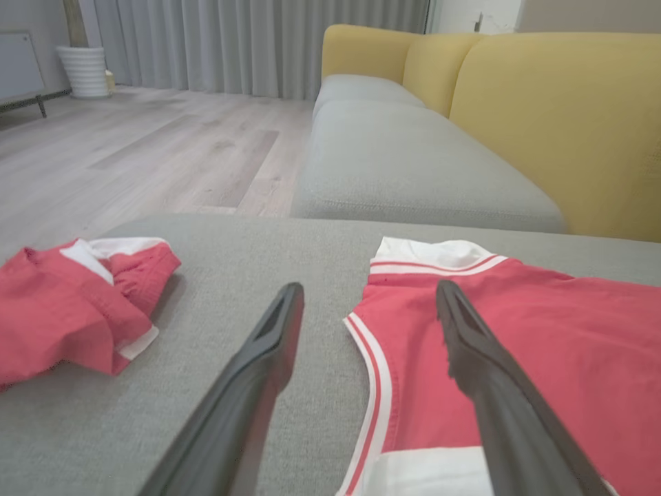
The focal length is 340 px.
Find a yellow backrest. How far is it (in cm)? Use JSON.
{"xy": [644, 121], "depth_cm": 57.8}
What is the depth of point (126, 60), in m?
3.178
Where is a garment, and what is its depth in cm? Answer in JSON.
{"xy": [59, 308], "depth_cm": 20.5}
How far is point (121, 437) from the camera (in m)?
0.195
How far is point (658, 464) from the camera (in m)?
0.209
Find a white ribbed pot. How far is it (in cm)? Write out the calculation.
Position in the image: (80, 59)
Opposite edges: (66, 73), (105, 69)
Apparent size = sqrt((105 - 66)^2 + (73 - 69)^2) = 39 px
True size ≈ 28.4 cm
Depth = focal length * true size / apparent size = 340 * 28.4 / 39 = 247.6 cm
